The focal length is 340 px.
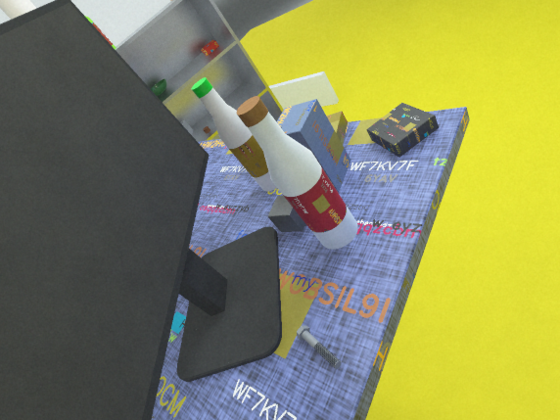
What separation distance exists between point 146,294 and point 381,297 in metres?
0.263

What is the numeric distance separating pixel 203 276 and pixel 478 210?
132.5cm

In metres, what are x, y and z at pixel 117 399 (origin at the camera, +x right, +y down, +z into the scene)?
(-0.139, 0.163, 0.293)

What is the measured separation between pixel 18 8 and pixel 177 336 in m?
0.678

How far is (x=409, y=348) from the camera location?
4.003 feet

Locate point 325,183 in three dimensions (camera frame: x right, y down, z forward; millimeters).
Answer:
(56, -33, 411)

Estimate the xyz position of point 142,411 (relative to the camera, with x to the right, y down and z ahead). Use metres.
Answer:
(-0.125, 0.182, 0.309)

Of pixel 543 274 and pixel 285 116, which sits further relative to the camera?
pixel 543 274

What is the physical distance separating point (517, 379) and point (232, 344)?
1000 mm

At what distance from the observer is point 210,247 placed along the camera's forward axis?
63.8cm

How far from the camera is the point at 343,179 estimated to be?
55.5cm

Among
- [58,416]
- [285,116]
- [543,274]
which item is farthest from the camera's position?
[543,274]

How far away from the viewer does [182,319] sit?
550 mm

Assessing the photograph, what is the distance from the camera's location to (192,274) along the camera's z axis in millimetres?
465

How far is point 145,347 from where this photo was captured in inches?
13.34

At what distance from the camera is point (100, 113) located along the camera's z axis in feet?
1.373

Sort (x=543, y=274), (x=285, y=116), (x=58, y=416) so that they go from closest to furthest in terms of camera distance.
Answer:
(x=58, y=416), (x=285, y=116), (x=543, y=274)

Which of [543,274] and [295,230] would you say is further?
[543,274]

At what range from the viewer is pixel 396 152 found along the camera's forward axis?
51.7 cm

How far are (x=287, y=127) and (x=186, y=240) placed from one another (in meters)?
0.217

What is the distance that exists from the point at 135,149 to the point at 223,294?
9.61 inches

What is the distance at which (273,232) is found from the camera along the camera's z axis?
551 millimetres
